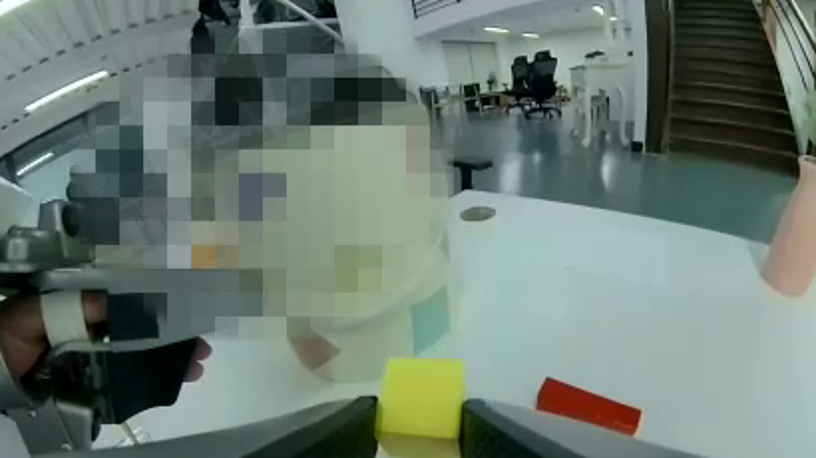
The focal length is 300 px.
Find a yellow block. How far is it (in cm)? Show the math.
Location: (422, 397)
Opposite edges: (417, 456), (422, 358)
Apparent size = √((422 − 417)² + (456 − 358)²) = 98 px
Physical size ≈ 3.4 cm
Depth = focal length × physical size ÷ apparent size = 300 × 3.4 ÷ 98 = 10.4 cm
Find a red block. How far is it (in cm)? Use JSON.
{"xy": [590, 405], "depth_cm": 14.7}
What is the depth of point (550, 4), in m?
4.183
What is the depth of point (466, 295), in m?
0.299
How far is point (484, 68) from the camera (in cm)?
511.0
